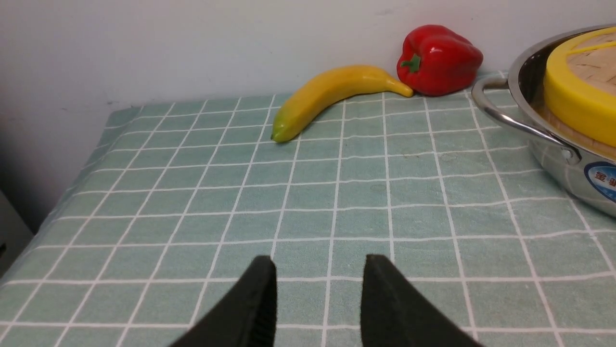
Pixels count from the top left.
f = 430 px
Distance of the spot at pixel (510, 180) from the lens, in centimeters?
Roughly 36.6 centimeters.
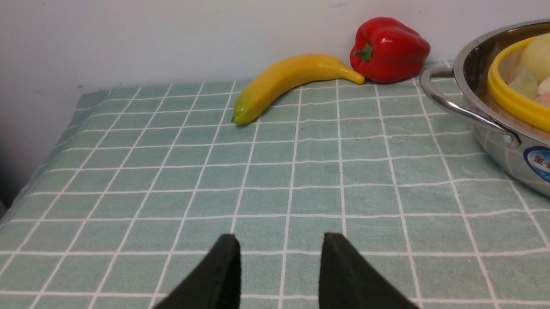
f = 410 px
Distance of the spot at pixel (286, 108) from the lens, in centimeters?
Roughly 47.9 centimeters.
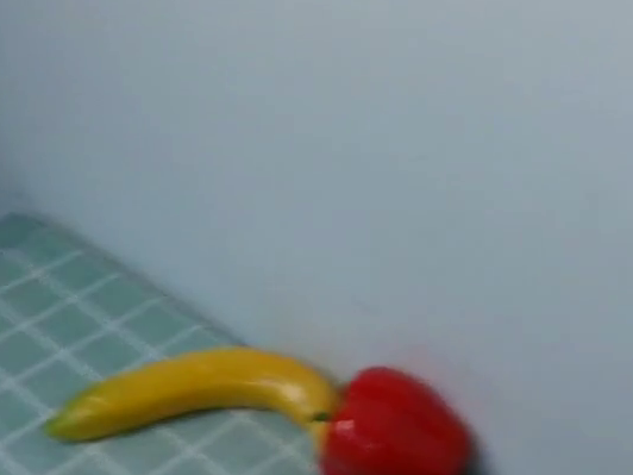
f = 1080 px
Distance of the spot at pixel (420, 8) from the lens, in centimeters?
Roughly 48.1 centimeters.
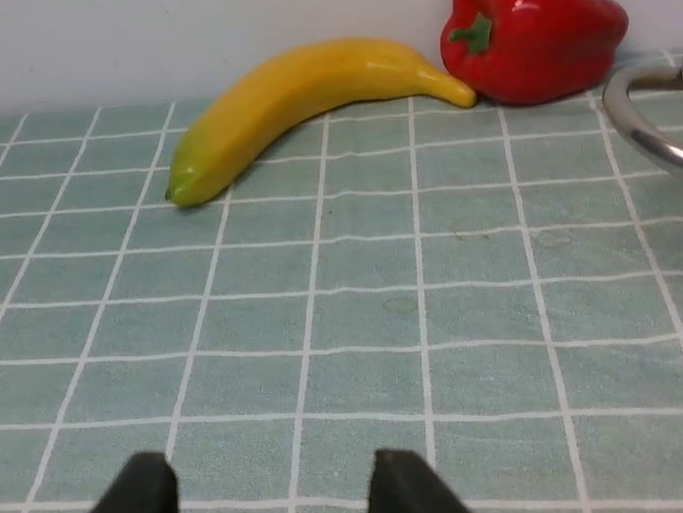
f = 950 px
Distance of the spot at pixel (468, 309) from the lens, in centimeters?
Roughly 38.0 centimeters.
